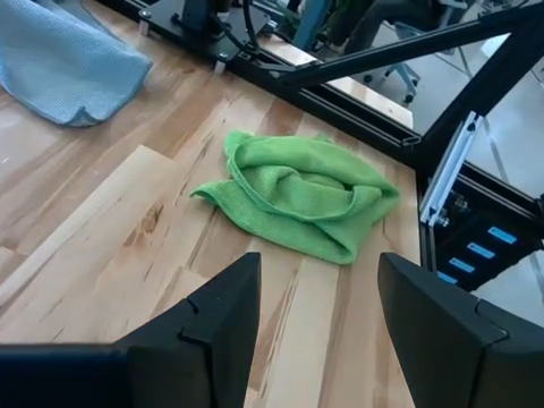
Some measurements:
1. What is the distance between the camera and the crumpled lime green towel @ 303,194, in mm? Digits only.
346
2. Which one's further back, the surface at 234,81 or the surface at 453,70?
surface at 453,70
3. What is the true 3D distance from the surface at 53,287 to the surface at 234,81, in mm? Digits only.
346
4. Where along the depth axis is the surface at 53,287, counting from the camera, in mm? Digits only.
243
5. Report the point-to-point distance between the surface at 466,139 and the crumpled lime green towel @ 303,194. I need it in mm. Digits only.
250
